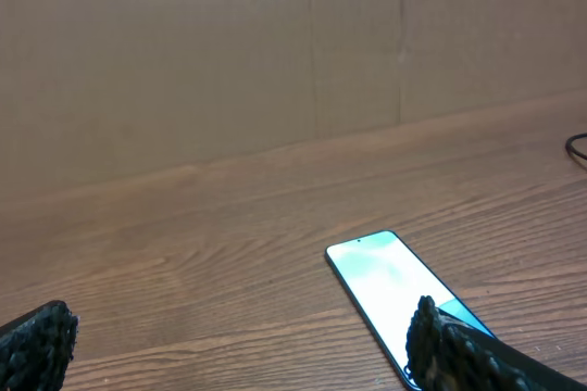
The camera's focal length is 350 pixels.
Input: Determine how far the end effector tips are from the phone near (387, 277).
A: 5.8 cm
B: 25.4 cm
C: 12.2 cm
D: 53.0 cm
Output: B
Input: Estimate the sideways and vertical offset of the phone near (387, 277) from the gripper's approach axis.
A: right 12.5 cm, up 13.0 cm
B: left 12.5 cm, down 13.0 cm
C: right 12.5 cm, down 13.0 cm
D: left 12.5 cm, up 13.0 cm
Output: C
